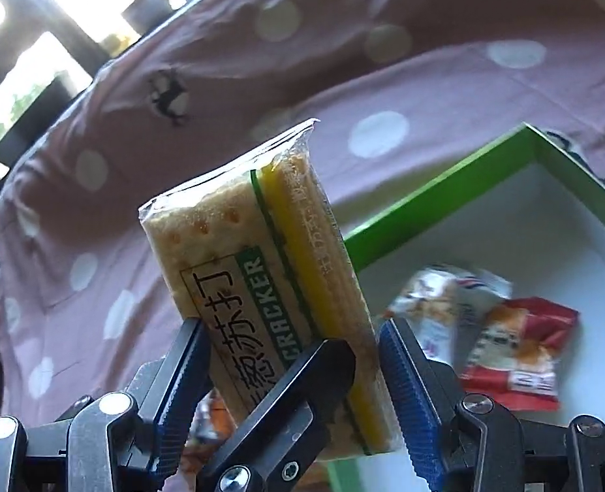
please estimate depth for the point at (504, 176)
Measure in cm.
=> 25.1
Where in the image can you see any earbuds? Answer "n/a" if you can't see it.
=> n/a
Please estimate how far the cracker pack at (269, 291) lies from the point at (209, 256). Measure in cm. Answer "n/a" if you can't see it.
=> 1.9
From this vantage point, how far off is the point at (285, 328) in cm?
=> 11.2
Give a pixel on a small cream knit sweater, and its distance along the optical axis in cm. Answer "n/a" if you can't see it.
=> n/a
